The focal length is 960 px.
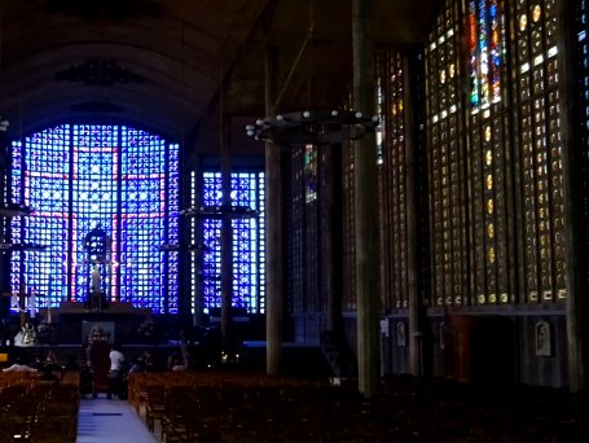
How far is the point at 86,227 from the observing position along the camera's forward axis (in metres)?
50.5

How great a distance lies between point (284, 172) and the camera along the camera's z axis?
42.5 m

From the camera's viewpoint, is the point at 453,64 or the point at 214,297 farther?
the point at 214,297

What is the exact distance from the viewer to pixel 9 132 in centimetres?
4719

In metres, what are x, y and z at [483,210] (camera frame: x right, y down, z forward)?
(4.63, -0.27, 24.70)

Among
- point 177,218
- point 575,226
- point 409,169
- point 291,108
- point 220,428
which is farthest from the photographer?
point 177,218

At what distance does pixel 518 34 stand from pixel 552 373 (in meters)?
7.74

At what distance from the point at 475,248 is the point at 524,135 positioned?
3673 millimetres

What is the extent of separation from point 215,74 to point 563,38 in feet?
62.1

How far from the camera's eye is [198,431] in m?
12.3

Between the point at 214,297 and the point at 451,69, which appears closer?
the point at 451,69

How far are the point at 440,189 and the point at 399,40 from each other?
4.69 m

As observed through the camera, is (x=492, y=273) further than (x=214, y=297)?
No

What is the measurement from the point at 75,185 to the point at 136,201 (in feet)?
11.0

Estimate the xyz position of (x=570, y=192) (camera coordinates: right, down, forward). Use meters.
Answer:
(5.43, -0.58, 20.08)

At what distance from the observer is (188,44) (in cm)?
3553

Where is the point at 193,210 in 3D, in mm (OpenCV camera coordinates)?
(-3118, -341, 29507)

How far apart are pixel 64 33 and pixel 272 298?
1348 cm

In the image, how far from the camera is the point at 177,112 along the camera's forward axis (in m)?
45.1

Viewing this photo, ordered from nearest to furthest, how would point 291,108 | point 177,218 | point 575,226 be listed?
1. point 575,226
2. point 291,108
3. point 177,218

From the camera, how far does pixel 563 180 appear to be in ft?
67.0

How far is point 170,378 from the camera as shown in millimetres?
24408

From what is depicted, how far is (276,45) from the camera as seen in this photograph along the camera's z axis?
3012 cm
